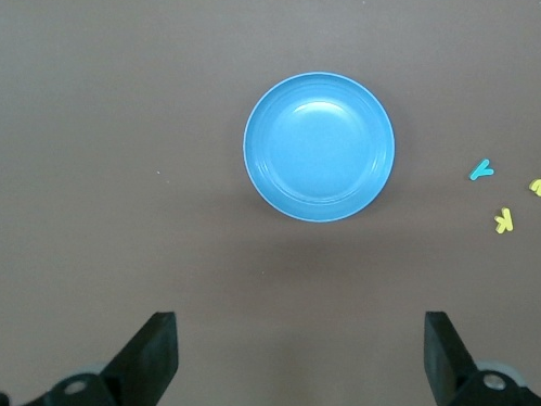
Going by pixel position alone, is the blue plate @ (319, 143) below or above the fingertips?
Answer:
Above.
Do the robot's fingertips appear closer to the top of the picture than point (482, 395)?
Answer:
Yes.
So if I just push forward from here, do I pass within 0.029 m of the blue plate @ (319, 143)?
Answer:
No.
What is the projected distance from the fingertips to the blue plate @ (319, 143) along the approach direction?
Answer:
About 41.0 cm.
